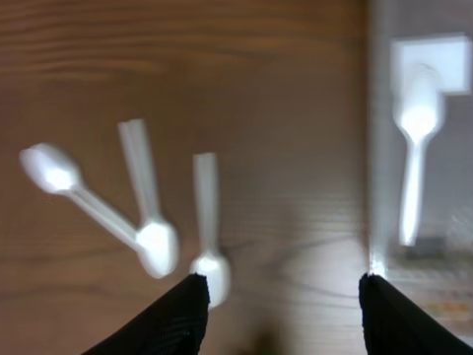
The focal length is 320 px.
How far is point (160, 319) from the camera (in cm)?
6.5
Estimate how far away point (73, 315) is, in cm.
39.6
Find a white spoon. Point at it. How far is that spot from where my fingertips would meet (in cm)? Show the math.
Where the fingertips would meet: at (277, 291), depth ≈ 9.5 cm
White spoon: at (51, 169), depth ≈ 34.7 cm
Ahead = object depth - fingertip depth = 34.7 - 9.5 = 25.2 cm
Right of the fingertips ≈ -24.9 cm
Down from the fingertips ≈ -4.3 cm
Total distance = √(ahead² + right² + down²) = √(25.2² + (-24.9)² + (-4.3)²) = 35.7 cm
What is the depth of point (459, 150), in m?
0.29
